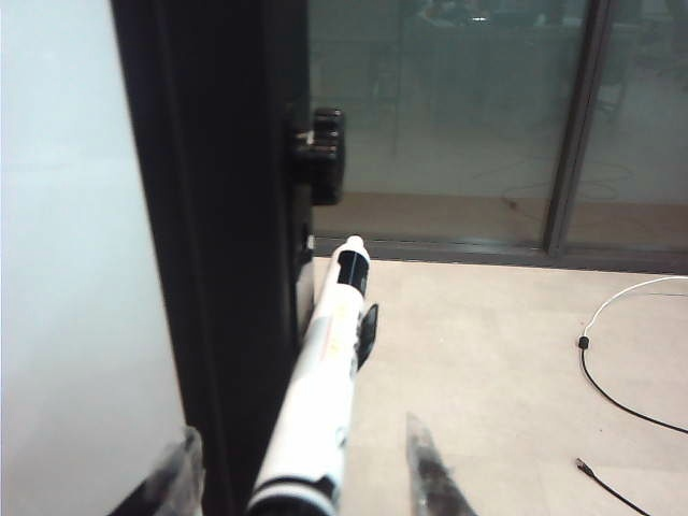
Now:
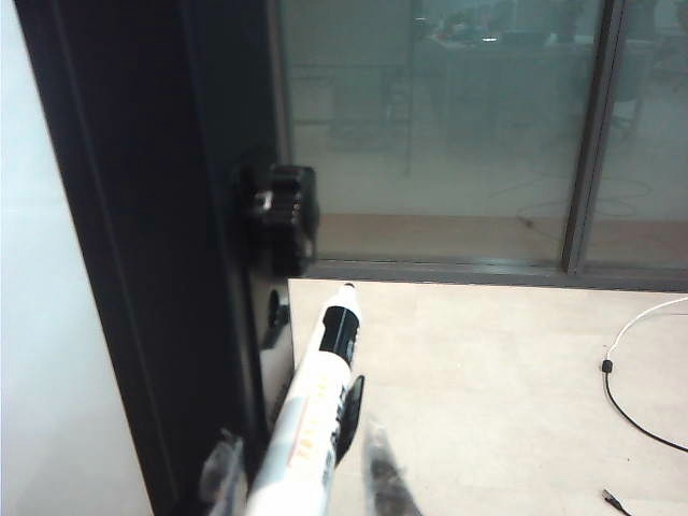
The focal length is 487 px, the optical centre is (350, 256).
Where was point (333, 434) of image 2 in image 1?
[355, 345]
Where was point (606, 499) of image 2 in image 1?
[579, 466]
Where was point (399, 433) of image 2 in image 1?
[383, 405]
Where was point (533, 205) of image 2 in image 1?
[517, 186]
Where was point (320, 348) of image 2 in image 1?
[338, 281]
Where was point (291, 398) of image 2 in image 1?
[317, 317]
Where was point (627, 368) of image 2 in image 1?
[602, 344]
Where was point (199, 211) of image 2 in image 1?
[262, 142]
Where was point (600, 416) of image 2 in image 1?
[575, 390]
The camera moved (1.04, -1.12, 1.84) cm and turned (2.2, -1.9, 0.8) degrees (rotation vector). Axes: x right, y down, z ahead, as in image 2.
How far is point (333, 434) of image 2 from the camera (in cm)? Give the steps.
Match in image 1: (355, 345)
Lens distortion: small
With the camera's turn undone = (355, 345) rotated by (-2.2, 1.9, -0.8) degrees = (373, 364)
Shift in y = 364 - 434 = -70 px
Pixels from centre = 364 - 256 = 108 px
Depth = (focal length * move down - pixels from centre * move ahead) / shift = (487 * (-1.12) - 108 * 1.84) / (-70) = (-545.44 - 198.72) / (-70) = -744.16 / (-70) = 10.6 cm
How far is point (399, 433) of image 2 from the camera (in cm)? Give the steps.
Match in image 1: (383, 405)
Lens distortion: small
With the camera's turn undone = (383, 405) rotated by (-2.2, 1.9, -0.8) degrees = (402, 426)
Shift in y = 426 - 433 = -7 px, too small to triangulate
Depth ≈ 119.9 cm
